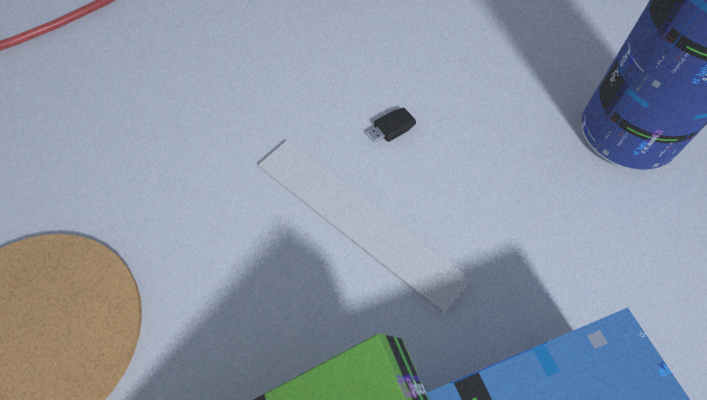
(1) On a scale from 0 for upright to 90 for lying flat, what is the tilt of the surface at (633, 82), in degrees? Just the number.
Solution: 0
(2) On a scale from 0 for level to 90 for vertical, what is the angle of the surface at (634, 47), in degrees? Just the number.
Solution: 90
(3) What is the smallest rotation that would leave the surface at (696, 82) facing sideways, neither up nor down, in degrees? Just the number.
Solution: 0
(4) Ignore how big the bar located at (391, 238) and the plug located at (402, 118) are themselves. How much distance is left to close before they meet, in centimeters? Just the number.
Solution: 3.1
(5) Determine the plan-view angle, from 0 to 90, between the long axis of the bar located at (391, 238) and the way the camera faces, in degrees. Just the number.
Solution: 49
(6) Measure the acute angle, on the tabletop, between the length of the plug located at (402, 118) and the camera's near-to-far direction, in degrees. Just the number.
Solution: 56
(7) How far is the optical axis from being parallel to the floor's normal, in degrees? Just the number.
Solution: 30
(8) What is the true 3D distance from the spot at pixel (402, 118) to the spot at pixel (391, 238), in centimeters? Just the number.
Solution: 7.3
